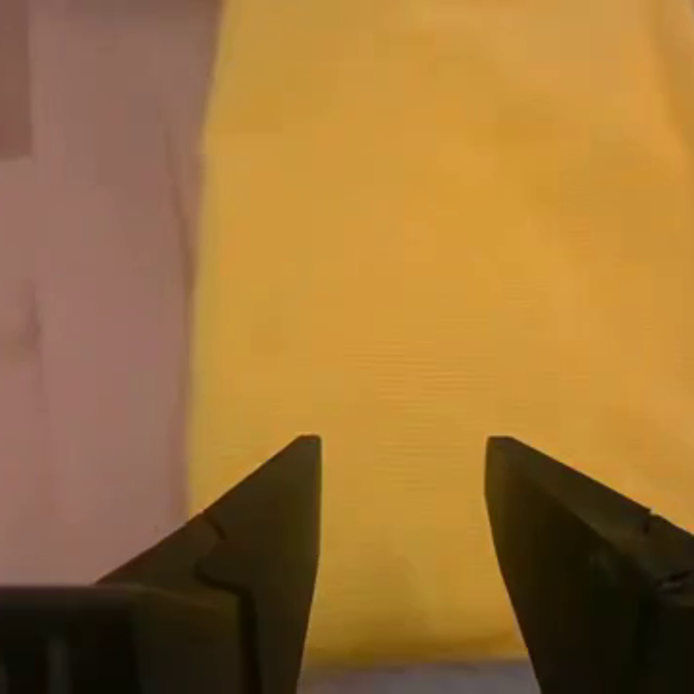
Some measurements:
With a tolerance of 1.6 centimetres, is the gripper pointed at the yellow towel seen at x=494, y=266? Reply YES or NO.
NO
